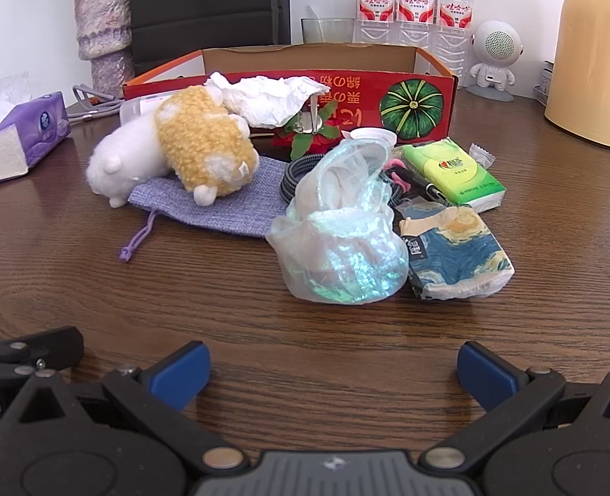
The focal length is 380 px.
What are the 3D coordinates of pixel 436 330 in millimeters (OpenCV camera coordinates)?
(61, 38, 166)

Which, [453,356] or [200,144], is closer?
[453,356]

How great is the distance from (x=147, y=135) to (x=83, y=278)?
0.11 meters

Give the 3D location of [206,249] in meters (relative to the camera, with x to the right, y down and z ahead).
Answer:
(-0.059, 0.000, 0.223)

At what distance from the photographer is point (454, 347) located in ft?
0.51

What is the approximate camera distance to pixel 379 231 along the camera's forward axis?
5.64 inches

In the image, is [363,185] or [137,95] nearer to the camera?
[363,185]

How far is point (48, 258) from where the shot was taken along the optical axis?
225 millimetres

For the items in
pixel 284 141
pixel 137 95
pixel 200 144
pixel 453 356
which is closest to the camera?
pixel 453 356

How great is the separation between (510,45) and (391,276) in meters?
0.53

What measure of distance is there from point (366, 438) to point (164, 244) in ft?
0.55

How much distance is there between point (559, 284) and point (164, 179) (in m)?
0.27

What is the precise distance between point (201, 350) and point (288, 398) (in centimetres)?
4.1

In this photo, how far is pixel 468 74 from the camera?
21.06 inches

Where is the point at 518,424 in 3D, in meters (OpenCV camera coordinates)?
(0.042, 0.035, 0.060)

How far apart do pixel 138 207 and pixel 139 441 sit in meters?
0.22

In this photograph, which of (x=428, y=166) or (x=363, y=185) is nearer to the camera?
(x=363, y=185)

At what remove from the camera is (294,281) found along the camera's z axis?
168 millimetres

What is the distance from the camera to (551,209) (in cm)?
24.7

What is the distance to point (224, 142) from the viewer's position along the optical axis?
9.03 inches

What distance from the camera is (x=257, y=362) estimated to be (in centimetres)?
15.7

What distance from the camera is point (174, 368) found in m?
0.10

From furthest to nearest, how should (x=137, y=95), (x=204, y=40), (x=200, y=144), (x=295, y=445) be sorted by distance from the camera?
(x=204, y=40), (x=137, y=95), (x=200, y=144), (x=295, y=445)
